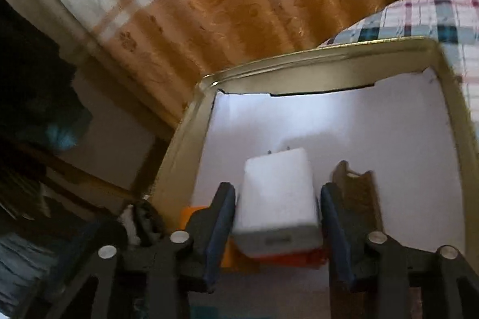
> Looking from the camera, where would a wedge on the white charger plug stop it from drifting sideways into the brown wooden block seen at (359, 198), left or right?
Right
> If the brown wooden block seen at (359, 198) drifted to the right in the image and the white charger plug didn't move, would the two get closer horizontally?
No
